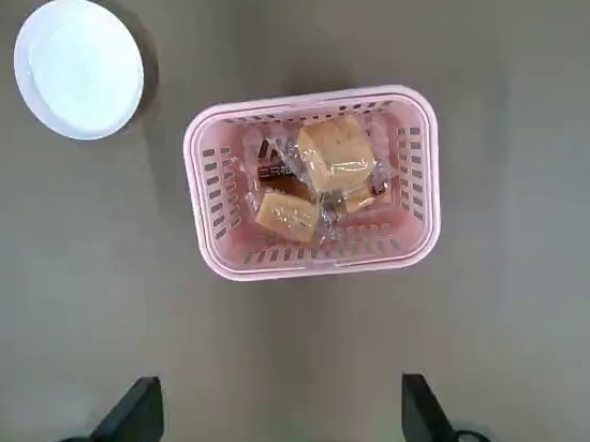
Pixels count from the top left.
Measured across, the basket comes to 19.5 cm.
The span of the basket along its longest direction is 27.7 cm.
